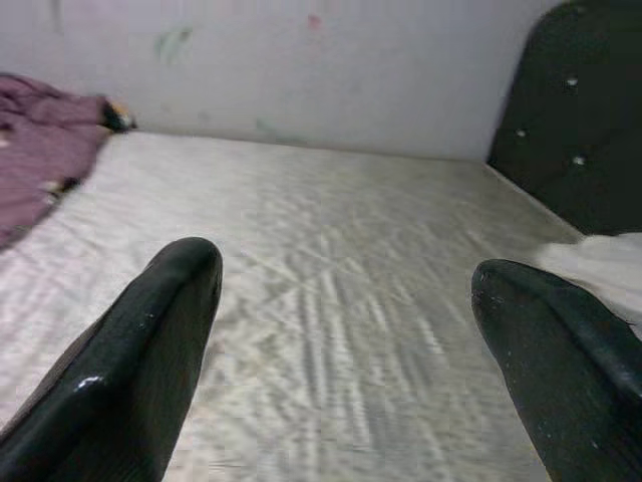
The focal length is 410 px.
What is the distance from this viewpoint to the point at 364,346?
1.985 feet

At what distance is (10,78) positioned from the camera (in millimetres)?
1177

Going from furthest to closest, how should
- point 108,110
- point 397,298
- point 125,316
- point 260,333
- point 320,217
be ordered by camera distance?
point 108,110 → point 320,217 → point 397,298 → point 260,333 → point 125,316

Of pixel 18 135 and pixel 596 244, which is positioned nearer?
pixel 596 244

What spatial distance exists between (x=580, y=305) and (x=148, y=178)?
1.07m

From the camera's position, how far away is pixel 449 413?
52.3cm

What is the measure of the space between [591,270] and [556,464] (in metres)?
0.76

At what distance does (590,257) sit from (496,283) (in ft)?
2.55

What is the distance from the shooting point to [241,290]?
0.68 meters

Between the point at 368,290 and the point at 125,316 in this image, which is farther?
the point at 368,290

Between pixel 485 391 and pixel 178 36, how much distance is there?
123.6cm

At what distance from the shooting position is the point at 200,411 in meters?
0.48

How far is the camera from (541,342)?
0.252 ft

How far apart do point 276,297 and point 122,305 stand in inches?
24.18

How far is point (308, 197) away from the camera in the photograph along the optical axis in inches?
40.81

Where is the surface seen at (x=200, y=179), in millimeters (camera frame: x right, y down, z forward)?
(-324, -156, 1045)

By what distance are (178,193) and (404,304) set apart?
0.59 metres

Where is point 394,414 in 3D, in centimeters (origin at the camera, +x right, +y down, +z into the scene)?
(8.7, 22.0, 50.9)

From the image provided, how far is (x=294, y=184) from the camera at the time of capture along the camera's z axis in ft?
3.61

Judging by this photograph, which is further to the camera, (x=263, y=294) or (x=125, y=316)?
(x=263, y=294)

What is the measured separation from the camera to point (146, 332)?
6.4 cm

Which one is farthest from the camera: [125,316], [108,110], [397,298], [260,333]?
[108,110]

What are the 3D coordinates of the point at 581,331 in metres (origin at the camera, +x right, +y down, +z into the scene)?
(0.043, 0.016, 0.068)
